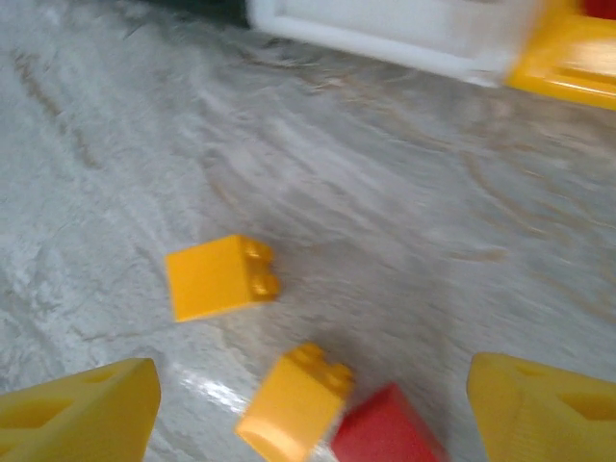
What's the camera depth reading for point (182, 306) (m)? Round it.
The z-distance from the camera to point (182, 306) is 0.17 m.
What's the camera depth reading for point (293, 203) (m)? Round it.
The z-distance from the camera to point (293, 203) is 0.20 m.
What's the camera depth reading for point (98, 64) (m)? Round it.
The z-distance from the camera to point (98, 64) is 0.24 m.
